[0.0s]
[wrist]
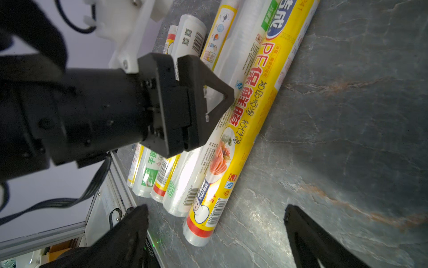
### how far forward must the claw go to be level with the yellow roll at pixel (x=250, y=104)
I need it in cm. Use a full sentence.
Ignoring sideways offset, the yellow roll at pixel (x=250, y=104) is ahead of the fingertips along the tool axis by 9.6cm.

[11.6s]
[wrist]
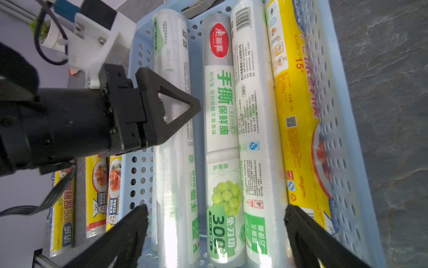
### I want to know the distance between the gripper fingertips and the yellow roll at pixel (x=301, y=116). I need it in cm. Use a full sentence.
The yellow roll at pixel (x=301, y=116) is located 12.1cm from the end effector's fingertips.

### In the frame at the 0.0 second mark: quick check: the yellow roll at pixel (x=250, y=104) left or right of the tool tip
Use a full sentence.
For alignment with the yellow roll at pixel (x=250, y=104), the direction of travel is right.

